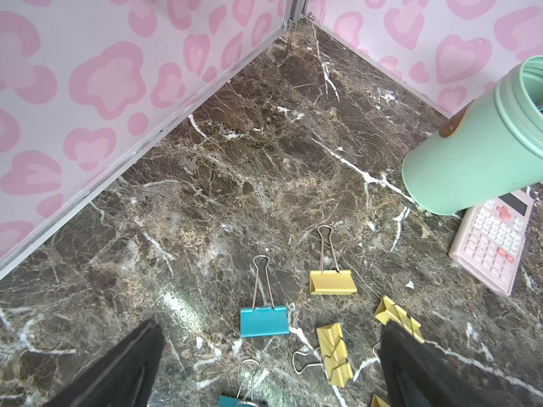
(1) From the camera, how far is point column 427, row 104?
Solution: around 40.4 cm
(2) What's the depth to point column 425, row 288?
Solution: around 29.3 cm
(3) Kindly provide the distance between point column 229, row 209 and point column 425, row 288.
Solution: around 26.8 cm
